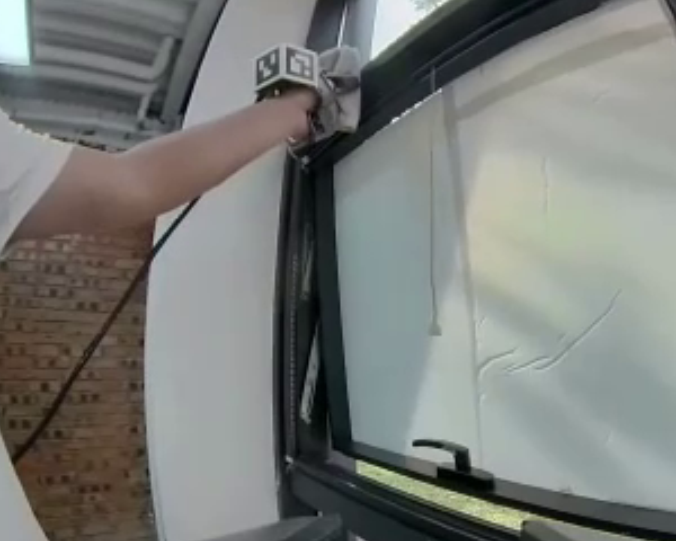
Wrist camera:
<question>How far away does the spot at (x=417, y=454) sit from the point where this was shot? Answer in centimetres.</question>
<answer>Around 53.7 centimetres</answer>
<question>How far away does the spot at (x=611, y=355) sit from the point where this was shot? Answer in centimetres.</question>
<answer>Around 29.9 centimetres</answer>
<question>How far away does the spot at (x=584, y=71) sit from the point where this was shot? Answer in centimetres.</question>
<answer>Around 36.8 centimetres</answer>
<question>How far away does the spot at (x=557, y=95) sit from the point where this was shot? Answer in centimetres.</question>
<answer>Around 40.0 centimetres</answer>
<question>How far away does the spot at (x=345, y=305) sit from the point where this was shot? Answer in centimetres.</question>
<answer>Around 77.3 centimetres</answer>
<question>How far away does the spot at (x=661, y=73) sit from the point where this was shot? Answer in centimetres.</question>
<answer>Around 28.0 centimetres</answer>
